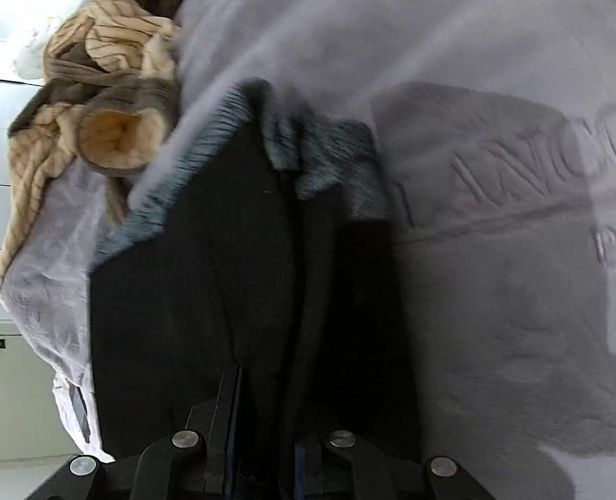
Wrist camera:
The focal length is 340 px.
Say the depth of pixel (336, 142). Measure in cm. Roughly 13.8 centimetres.
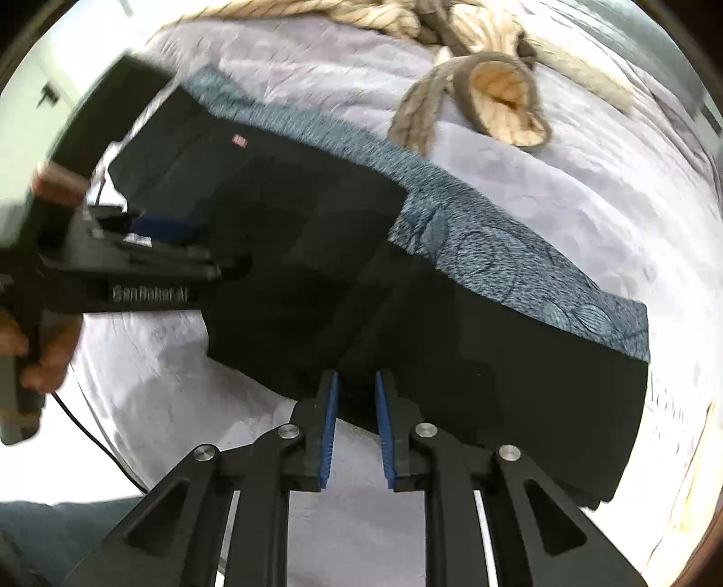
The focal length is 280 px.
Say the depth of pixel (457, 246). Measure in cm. Roughly 17.4 centimetres.
